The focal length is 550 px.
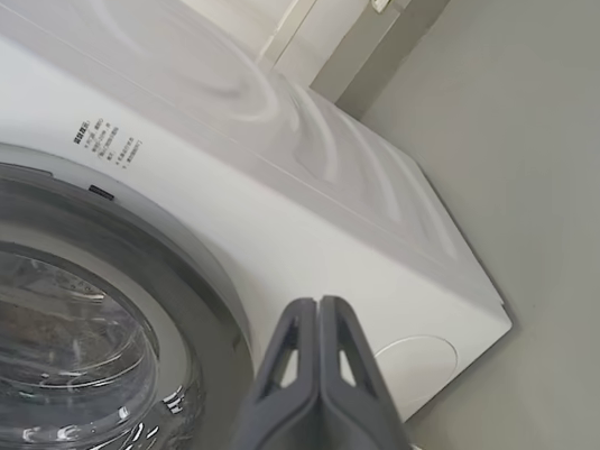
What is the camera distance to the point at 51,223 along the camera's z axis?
0.366 metres

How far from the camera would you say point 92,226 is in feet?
1.211

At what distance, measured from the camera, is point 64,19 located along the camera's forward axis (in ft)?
1.321

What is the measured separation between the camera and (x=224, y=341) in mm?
441

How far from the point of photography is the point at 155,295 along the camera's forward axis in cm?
40.5

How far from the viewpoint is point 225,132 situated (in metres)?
0.434

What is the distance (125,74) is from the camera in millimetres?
401

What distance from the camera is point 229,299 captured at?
17.25 inches

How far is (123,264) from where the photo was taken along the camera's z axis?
388 millimetres
